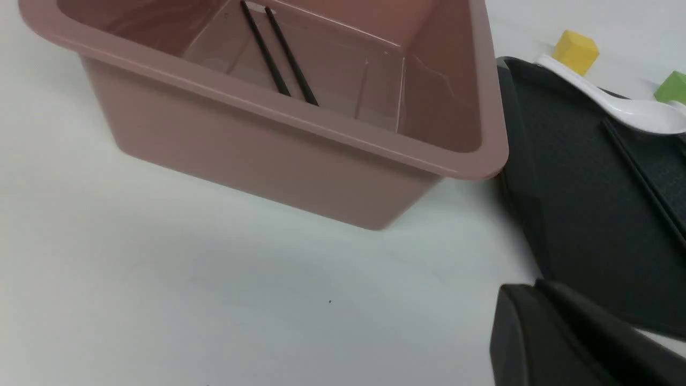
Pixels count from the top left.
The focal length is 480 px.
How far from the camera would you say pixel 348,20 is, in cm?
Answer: 45.1 cm
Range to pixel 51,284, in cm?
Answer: 20.9 cm
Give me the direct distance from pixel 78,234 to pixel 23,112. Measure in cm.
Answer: 9.1 cm
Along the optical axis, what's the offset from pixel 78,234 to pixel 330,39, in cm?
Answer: 20.4 cm
